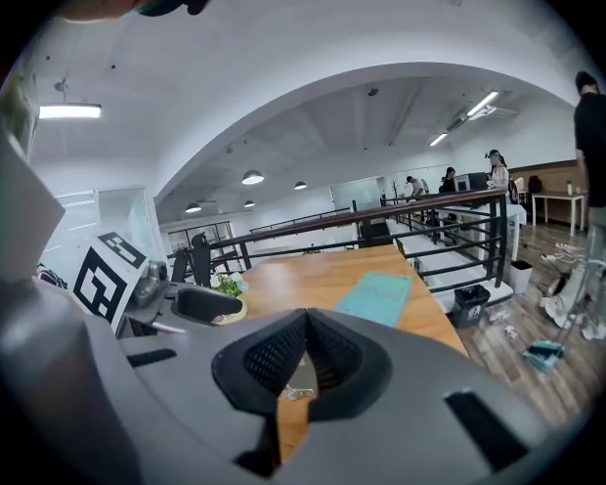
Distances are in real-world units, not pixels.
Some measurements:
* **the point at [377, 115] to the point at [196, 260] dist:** 17.9 ft
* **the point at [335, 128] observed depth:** 12.7 ft
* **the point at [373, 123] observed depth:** 11.9 ft
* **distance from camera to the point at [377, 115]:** 10.5 ft
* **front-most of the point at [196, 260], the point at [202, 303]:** The point at [202, 303]
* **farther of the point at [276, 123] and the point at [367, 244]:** The point at [276, 123]
